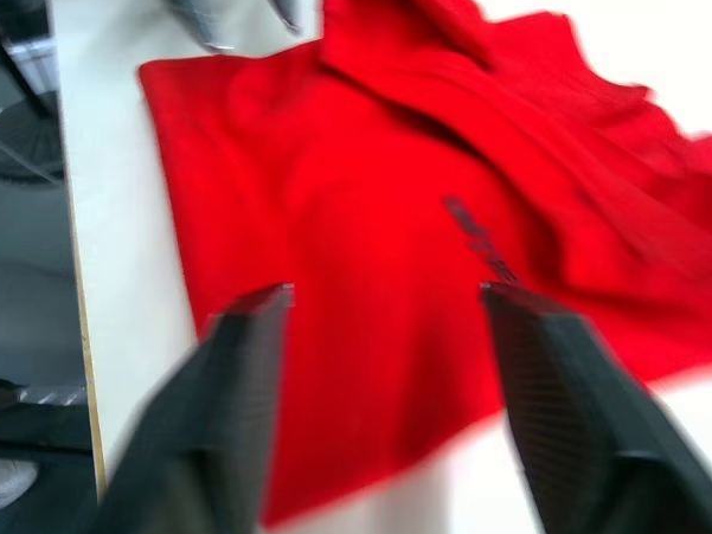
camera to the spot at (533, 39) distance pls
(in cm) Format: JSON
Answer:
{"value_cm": 20.0}
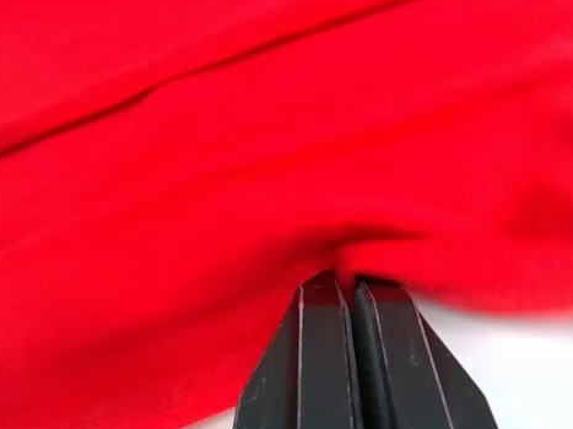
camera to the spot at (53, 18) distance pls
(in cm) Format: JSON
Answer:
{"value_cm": 14.2}
